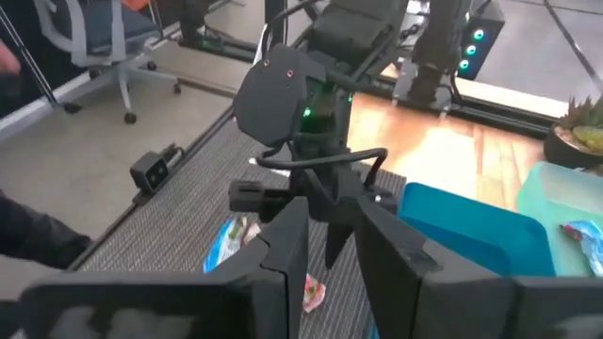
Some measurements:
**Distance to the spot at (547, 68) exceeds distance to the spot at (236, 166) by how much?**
Just about 221.9 centimetres.

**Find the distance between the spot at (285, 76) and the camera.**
Close to 24.1 centimetres.

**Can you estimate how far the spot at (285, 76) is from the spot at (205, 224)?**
Straight line: 28.4 centimetres.

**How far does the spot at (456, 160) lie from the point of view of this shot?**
About 57.5 centimetres.

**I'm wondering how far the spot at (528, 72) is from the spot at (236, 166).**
Close to 312.9 centimetres.

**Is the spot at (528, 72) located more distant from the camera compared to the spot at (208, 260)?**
yep

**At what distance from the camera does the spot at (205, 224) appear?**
Depth: 44.3 centimetres.

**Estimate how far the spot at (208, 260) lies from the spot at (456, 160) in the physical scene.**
I get 47.1 centimetres.

